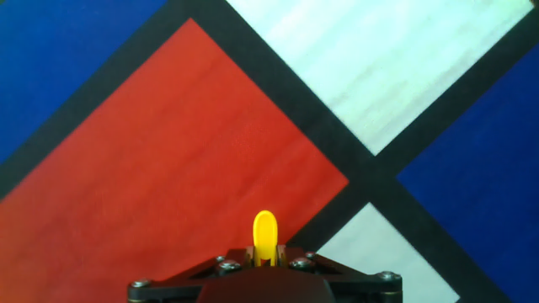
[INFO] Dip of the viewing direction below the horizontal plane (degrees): 89
